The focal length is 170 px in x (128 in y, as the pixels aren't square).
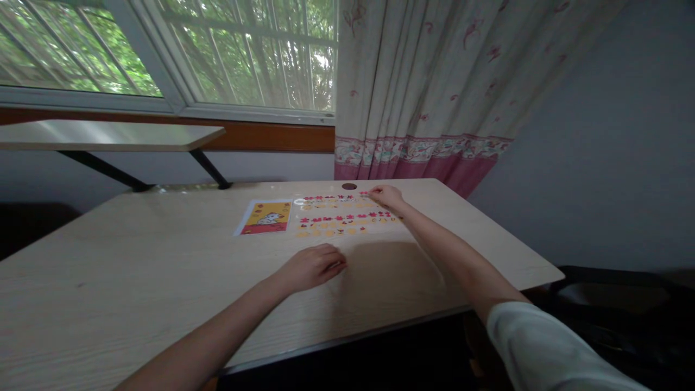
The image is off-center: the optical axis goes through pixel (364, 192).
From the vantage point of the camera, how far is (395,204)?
1.365 ft

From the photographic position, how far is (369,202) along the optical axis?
51.7cm

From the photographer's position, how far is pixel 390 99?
1.846 feet

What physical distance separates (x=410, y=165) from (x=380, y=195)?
46.5cm

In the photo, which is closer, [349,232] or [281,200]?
[349,232]

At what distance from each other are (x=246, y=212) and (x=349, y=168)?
0.45 metres

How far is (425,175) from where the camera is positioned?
0.98 meters

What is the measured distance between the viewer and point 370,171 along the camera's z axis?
75.2cm

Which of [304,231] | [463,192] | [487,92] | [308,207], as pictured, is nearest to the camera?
[304,231]

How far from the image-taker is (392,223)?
441mm

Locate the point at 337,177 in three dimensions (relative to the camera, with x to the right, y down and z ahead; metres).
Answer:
(-0.133, -0.095, 0.809)

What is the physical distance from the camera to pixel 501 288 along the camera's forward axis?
0.22 meters

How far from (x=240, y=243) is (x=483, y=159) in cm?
120.1

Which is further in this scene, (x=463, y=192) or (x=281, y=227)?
(x=463, y=192)

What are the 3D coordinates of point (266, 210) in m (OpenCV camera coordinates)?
(-0.265, 0.065, 0.449)

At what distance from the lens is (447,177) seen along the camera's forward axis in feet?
3.28

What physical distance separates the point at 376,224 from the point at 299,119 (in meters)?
0.66

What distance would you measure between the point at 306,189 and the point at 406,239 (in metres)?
0.37

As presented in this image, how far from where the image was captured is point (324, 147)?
785 millimetres

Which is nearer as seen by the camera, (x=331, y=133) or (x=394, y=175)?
(x=331, y=133)

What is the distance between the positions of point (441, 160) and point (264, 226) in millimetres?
927

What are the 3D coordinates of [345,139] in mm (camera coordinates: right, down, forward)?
(-78, -281, 673)

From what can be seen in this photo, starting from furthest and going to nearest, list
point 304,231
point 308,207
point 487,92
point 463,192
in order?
point 463,192, point 487,92, point 308,207, point 304,231
